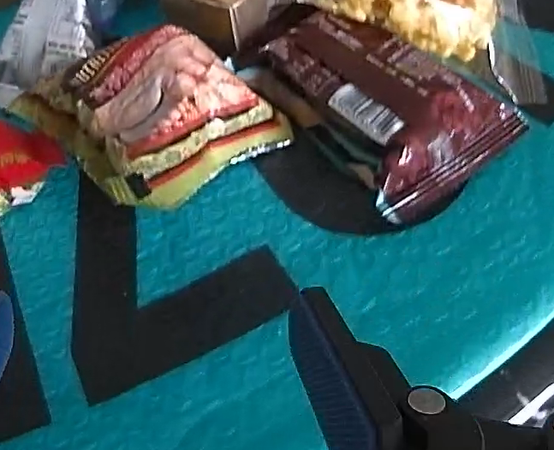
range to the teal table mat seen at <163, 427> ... 14.3 cm.
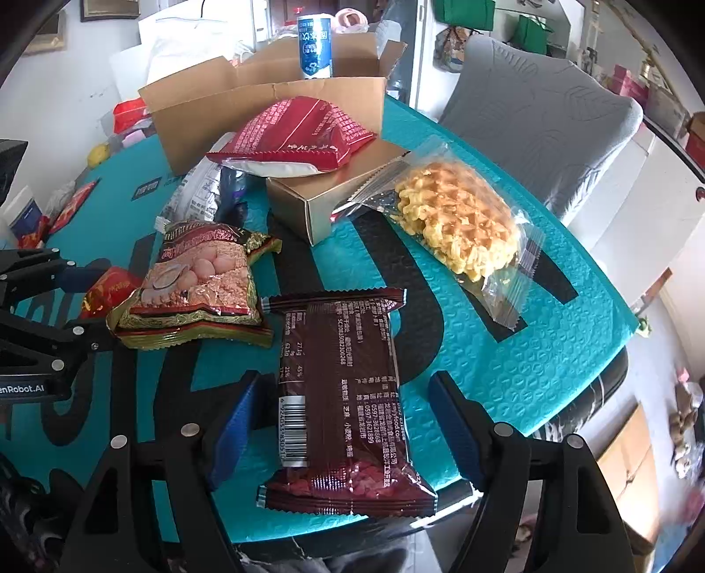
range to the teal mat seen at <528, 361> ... 11.8 cm.
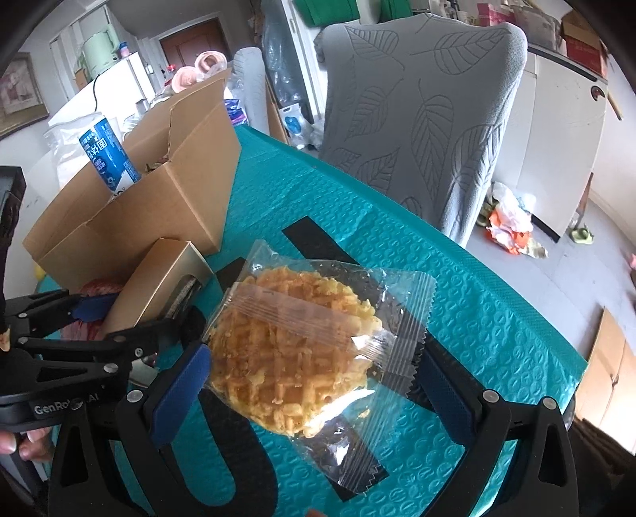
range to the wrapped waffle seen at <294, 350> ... 9.8 cm.
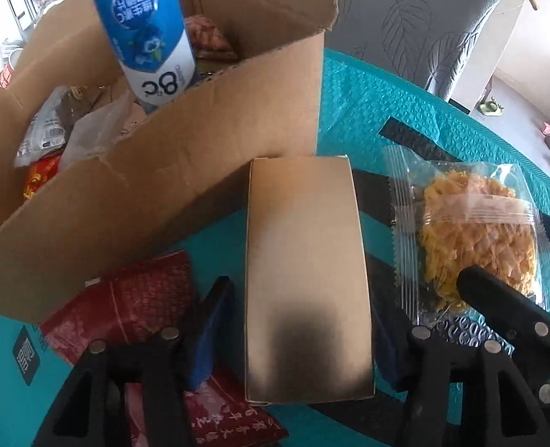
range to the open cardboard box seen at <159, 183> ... 9.0 cm.
